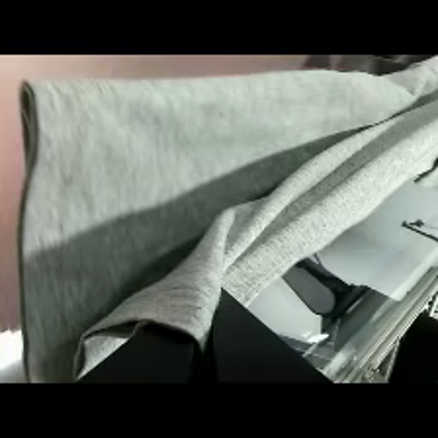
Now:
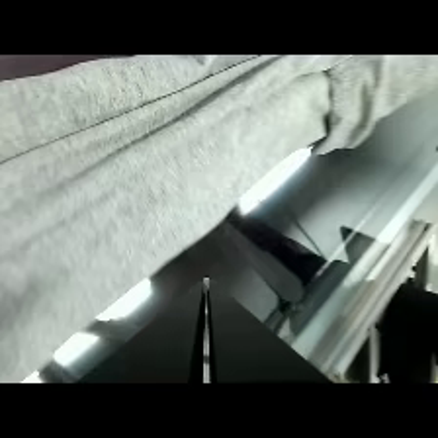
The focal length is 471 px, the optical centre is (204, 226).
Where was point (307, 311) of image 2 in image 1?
[368, 307]
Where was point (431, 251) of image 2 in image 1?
out of view
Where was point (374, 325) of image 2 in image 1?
[399, 337]
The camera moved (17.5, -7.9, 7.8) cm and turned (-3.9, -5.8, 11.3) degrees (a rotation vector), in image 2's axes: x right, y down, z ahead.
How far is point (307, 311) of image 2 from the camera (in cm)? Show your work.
In image 1: (368, 307)
Lens distortion: small
Corrected for the turn = (368, 307) rotated by (3.9, 5.8, -11.3) degrees = (432, 238)
Shift in x = 432 - 307 = 125 px
Pixels from centre = 432 - 204 = 228 px
Depth = (focal length * move right - pixels from centre * move ahead) / shift = (471 * 17.5 - 228 * 7.8) / 125 = (8242.5 - 1778.4) / 125 = 6464.1 / 125 = 51.7 cm
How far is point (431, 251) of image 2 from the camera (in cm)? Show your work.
In image 1: out of view, so can't triangulate
Depth: about 77.9 cm
